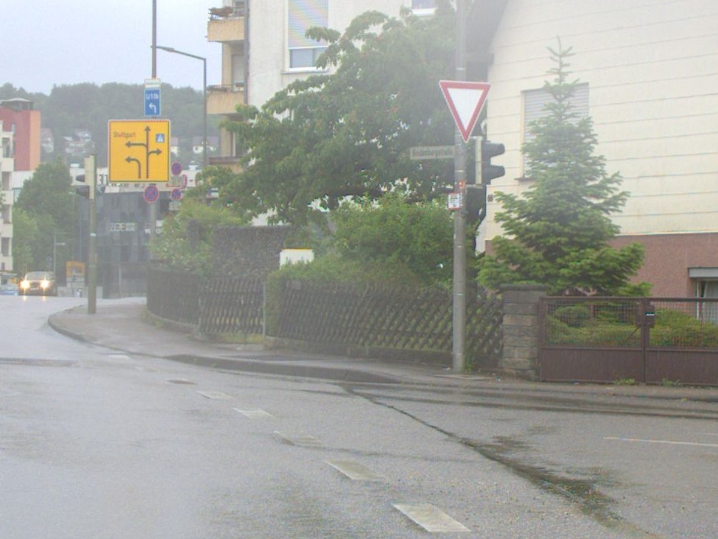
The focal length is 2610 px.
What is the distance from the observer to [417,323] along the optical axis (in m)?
33.3

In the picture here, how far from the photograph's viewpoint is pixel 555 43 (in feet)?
125

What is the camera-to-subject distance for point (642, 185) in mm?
36059

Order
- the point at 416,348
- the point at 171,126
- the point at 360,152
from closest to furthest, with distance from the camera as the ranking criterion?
the point at 416,348, the point at 360,152, the point at 171,126

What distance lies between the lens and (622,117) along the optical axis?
3649cm

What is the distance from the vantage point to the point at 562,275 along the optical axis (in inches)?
1263

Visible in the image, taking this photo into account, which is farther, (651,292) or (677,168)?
(677,168)

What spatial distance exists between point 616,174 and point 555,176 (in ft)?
18.2

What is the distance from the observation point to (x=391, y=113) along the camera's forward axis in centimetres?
4205

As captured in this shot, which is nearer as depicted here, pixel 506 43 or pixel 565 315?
pixel 565 315

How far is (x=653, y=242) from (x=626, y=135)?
163 cm

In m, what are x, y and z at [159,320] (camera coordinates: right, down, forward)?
(-3.44, 0.87, 44.94)

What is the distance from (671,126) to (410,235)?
3.93 meters

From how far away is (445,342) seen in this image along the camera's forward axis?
32694 millimetres

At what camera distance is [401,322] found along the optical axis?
109ft

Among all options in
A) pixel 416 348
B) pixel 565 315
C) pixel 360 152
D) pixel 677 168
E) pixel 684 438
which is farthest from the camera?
pixel 360 152

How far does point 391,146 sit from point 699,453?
23193 mm

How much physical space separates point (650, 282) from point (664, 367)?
2136 millimetres

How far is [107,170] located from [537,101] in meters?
25.4

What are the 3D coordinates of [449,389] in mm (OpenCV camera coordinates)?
(976, 1294, 28283)

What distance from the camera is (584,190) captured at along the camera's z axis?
105 feet

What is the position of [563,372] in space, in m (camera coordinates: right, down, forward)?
(2.43, 1.22, 31.11)
